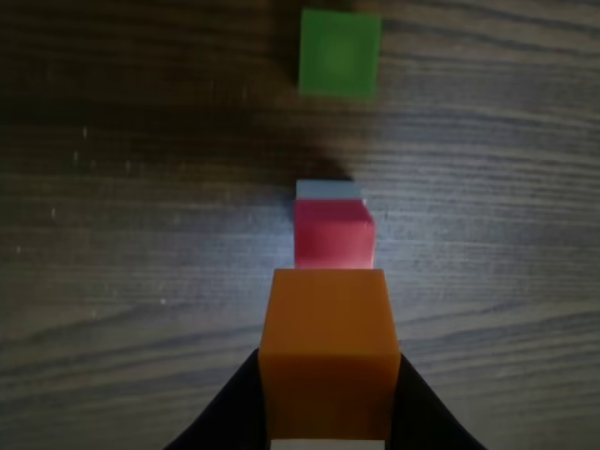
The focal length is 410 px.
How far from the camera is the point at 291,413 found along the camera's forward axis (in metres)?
0.083

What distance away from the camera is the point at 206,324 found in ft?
0.646

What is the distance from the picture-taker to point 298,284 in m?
0.095

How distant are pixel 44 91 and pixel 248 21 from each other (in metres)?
0.082

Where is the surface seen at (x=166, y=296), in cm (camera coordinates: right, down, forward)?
(-6.1, 3.3, 19.1)

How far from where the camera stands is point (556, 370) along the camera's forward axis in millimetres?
214

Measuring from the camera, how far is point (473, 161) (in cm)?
17.3

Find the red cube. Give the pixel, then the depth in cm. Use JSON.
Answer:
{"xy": [334, 235], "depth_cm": 12.3}

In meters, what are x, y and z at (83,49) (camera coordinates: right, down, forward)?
(-0.080, -0.065, 0.154)

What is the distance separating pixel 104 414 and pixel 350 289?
185 millimetres

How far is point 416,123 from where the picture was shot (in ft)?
0.547

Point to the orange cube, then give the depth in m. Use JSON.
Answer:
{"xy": [329, 326], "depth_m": 0.083}

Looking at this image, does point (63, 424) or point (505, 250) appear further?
point (63, 424)

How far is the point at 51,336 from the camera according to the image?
0.196 meters

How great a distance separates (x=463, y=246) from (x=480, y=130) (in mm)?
54

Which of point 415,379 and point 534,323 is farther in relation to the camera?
point 534,323

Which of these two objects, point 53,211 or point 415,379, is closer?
point 415,379

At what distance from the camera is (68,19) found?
0.151m

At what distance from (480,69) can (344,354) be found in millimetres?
137
